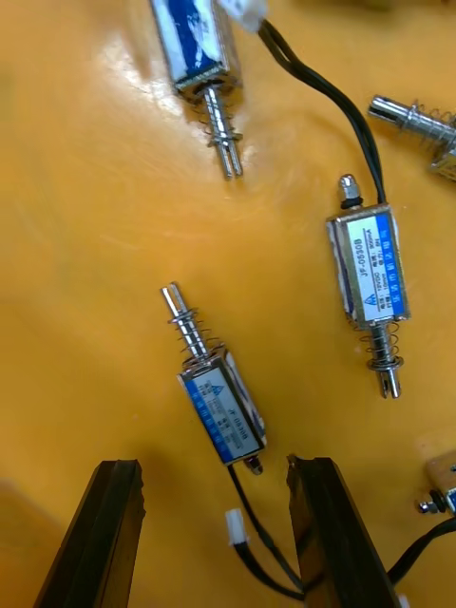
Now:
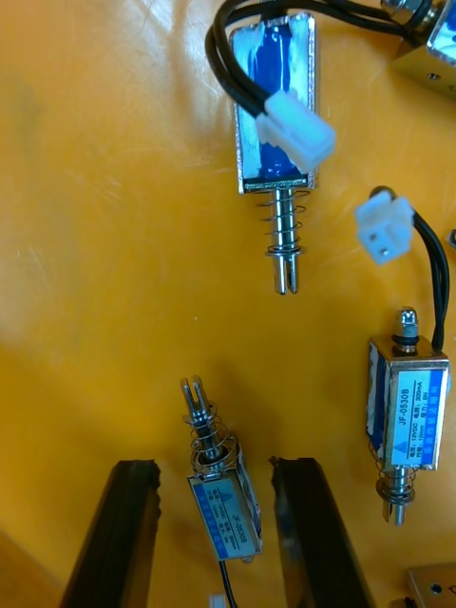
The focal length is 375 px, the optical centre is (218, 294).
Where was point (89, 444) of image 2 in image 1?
[90, 377]
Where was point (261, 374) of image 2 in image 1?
[235, 275]
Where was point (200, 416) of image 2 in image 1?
[182, 315]
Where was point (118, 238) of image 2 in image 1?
[89, 173]
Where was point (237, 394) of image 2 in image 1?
[216, 300]
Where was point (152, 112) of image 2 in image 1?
[102, 63]
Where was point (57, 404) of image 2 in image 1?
[56, 340]
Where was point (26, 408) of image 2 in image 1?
[29, 351]
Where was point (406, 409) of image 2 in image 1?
[364, 260]
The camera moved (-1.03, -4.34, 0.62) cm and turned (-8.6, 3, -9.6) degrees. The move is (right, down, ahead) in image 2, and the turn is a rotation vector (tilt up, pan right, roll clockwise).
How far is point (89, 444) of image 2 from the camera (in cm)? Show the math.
Same point in image 1: (90, 377)
Lens distortion: small
Without the rotation = (90, 377) rotated by (8.6, -3, 9.6) degrees = (63, 297)
Shift in y = 297 − 444 = -147 px
Pixels from centre = 297 − 294 = 3 px
Depth = (focal length × move down − pixels from centre × move ahead) / shift = (375 × (-4.34) − 3 × 0.62) / (-147) = (-1627.5 − 1.86) / (-147) = -1629.36 / (-147) = 11.1 cm
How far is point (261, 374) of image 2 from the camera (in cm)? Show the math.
Same point in image 1: (235, 275)
Lens distortion: small
Without the rotation = (235, 275) rotated by (8.6, -3, 9.6) degrees = (223, 220)
Shift in y = 220 − 374 = -154 px
Pixels from centre = 220 − 294 = -74 px
Depth = (focal length × move down − pixels from centre × move ahead) / shift = (375 × (-4.34) − (-74) × 0.62) / (-154) = (-1627.5 − (-45.88)) / (-154) = -1581.62 / (-154) = 10.3 cm
